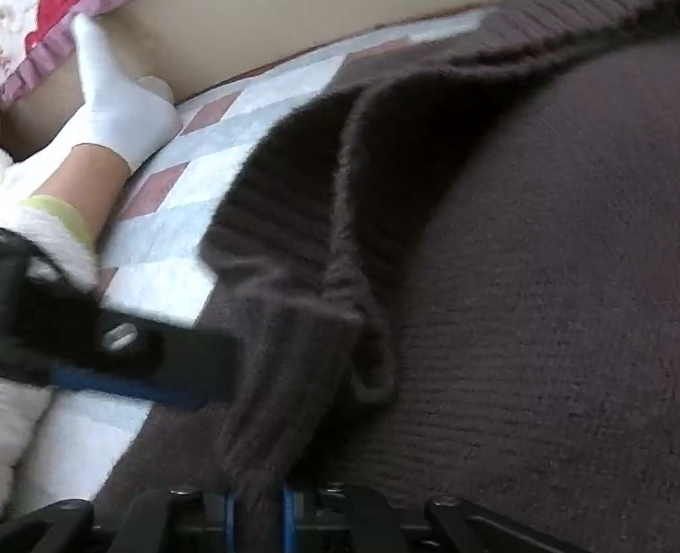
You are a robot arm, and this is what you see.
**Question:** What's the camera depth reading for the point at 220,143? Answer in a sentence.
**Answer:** It's about 43.4 centimeters away.

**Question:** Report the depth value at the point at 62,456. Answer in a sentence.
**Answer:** It's about 24.6 centimeters away.

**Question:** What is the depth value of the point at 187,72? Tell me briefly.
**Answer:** Depth: 58.8 centimeters.

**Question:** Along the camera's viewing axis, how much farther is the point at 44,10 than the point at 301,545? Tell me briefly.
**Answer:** by 44.5 centimeters

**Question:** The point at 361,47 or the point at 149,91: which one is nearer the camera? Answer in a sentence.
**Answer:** The point at 361,47 is nearer the lens.

